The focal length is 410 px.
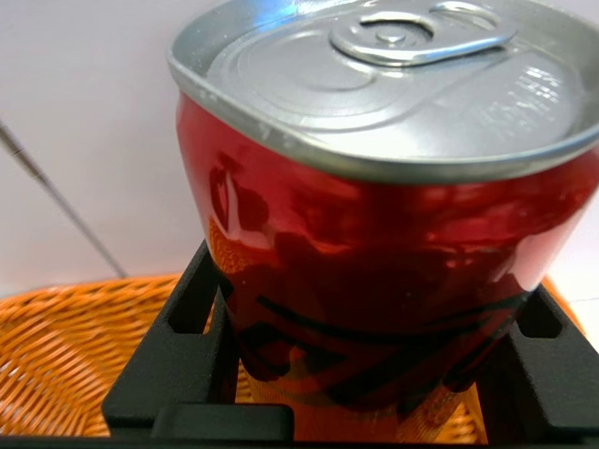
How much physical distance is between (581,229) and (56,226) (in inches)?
10.68

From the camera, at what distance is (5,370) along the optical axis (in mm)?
212

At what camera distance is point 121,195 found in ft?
0.599

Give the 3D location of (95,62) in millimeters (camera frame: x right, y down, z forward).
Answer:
(-68, -54, 136)

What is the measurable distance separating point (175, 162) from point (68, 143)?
0.040 meters

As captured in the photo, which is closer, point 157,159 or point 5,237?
point 157,159

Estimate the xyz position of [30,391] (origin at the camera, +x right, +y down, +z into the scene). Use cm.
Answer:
(-14.6, 9.1, 22.3)

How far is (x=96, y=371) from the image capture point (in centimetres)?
24.3

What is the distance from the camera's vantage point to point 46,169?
170 millimetres

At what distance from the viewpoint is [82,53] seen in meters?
0.134

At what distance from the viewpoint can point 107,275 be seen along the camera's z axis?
0.226 meters

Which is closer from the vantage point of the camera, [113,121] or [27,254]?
[113,121]

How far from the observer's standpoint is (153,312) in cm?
22.0

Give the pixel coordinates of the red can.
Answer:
(390, 237)

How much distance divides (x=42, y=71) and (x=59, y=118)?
0.019 meters

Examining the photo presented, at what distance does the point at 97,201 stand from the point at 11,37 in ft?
0.239

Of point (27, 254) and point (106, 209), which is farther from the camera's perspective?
point (27, 254)

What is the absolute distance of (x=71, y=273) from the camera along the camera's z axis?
0.223 metres

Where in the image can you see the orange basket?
[35, 348]
